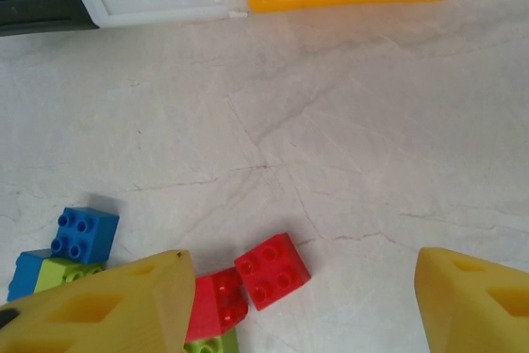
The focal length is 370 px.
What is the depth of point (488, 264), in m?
0.078
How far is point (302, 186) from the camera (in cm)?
23.4
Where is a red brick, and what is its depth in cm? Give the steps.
Position in the image: (272, 270)
Edge pixels: (244, 286), (299, 254)
Size in pixels = sqrt((299 - 244)^2 + (286 - 254)^2) = 64 px
Physical size: about 3.6 cm
Depth = focal length * physical size / size in pixels = 370 * 3.6 / 64 = 20.8 cm
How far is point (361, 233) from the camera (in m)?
0.219
